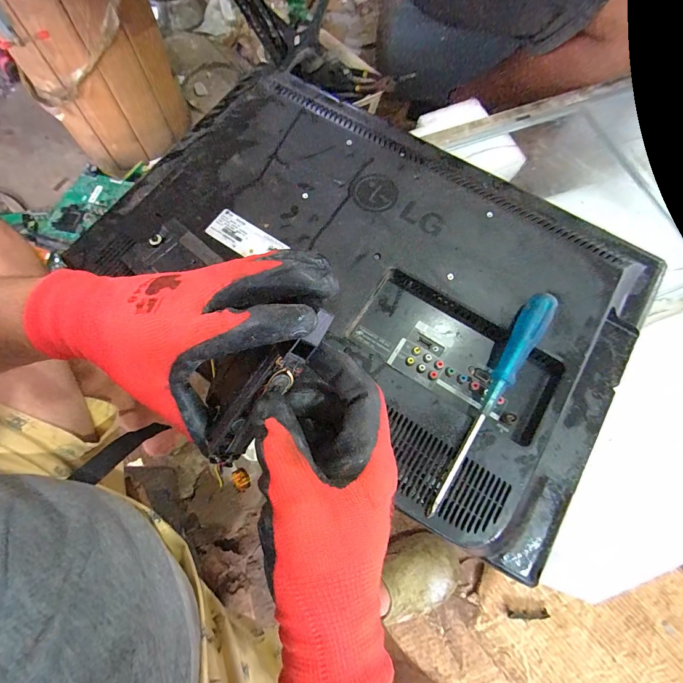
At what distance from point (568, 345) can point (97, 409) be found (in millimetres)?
567

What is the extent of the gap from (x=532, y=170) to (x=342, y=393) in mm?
569

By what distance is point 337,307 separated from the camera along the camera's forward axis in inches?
15.05

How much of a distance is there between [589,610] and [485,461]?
520 mm

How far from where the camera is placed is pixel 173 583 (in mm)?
281

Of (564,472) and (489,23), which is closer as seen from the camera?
(564,472)

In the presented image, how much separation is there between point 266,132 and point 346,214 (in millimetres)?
161

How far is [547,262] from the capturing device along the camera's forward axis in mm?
408

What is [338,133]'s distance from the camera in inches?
18.16

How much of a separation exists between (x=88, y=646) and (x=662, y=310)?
2.274 ft

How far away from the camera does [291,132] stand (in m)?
0.456

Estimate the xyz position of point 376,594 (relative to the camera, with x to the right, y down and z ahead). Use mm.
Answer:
(17, 128, 175)

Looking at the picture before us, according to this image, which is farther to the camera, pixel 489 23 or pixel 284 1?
pixel 284 1

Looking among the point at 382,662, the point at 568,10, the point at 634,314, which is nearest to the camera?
the point at 382,662

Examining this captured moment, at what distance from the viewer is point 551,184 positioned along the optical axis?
58.0cm

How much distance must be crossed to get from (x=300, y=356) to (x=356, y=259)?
0.224 meters

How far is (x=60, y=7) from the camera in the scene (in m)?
0.566

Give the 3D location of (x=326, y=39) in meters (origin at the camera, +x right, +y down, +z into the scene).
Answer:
(-0.040, -0.747, 0.868)

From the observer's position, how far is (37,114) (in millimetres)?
868

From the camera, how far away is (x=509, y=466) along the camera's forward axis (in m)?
0.338

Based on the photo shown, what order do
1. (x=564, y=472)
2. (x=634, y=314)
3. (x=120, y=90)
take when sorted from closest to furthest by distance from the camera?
(x=564, y=472)
(x=634, y=314)
(x=120, y=90)

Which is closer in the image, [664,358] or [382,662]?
[382,662]

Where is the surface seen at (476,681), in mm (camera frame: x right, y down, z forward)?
(219, 556, 575)
